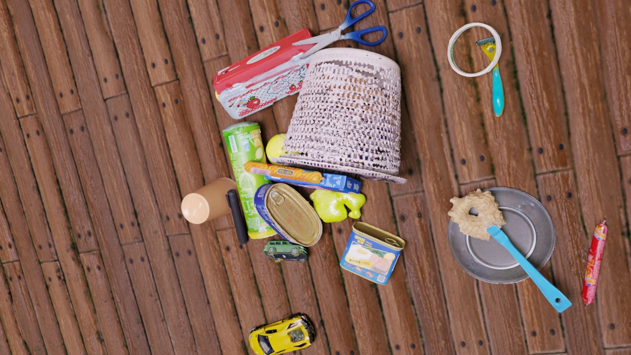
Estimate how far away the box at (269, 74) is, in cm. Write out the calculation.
Edges: (215, 94), (314, 44)
Physical size ≈ 20.2 cm
Size in pixels = √((314 − 215)² + (94 − 44)²) = 111 px
Focal length ≈ 450 px
Depth = focal length × physical size / size in pixels = 450 × 20.2 / 111 = 81.9 cm
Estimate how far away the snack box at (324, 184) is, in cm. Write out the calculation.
Edges: (265, 176), (361, 187)
Physical size ≈ 17.5 cm
Size in pixels = √((361 − 265)² + (187 − 176)²) = 97 px
Depth = focal length × physical size / size in pixels = 450 × 17.5 / 97 = 81.2 cm
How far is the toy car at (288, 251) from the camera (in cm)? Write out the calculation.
Edges: (262, 251), (307, 251)
Physical size ≈ 8.9 cm
Size in pixels = 307 − 262 = 45 px
Depth = focal length × physical size / size in pixels = 450 × 8.9 / 45 = 89.0 cm
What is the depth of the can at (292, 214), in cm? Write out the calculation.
Edges: (260, 186), (318, 241)
Physical size ≈ 15.0 cm
Size in pixels = √((318 − 260)² + (241 − 186)²) = 80 px
Depth = focal length × physical size / size in pixels = 450 × 15.0 / 80 = 84.4 cm
